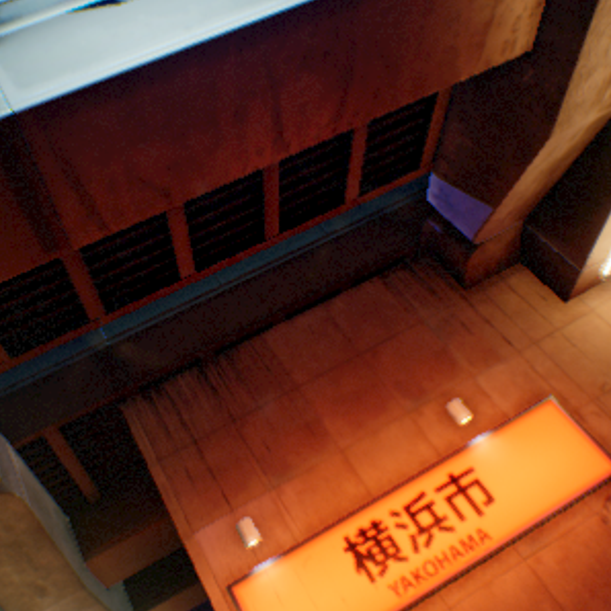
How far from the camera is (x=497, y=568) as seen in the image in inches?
438

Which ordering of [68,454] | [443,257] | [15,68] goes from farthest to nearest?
[443,257]
[68,454]
[15,68]

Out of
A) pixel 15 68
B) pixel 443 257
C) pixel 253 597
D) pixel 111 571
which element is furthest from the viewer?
pixel 111 571

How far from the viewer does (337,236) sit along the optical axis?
15.4 m

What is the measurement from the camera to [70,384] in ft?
43.1

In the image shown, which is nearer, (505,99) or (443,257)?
(505,99)

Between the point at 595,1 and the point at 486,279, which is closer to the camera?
the point at 595,1

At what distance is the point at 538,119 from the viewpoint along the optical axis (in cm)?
1038

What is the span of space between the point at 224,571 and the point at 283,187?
6707 mm

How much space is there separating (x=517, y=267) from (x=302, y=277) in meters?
4.62

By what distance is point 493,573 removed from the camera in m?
11.1

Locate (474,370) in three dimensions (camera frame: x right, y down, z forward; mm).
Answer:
(3192, 1227, 13273)

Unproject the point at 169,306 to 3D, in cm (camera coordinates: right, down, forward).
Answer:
(-307, 1, 1424)

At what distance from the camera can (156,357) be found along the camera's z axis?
1351cm

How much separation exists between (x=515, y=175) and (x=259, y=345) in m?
5.81

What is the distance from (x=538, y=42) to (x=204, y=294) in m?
8.14

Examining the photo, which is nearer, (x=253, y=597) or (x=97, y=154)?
(x=97, y=154)

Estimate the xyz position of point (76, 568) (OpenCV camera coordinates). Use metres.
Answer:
(-4.70, 5.35, 13.08)

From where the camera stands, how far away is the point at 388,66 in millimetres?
8604

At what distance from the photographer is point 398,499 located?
11561 mm

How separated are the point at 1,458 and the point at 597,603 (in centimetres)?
1006

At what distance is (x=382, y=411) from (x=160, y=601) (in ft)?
35.3

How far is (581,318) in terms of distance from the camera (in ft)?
45.9
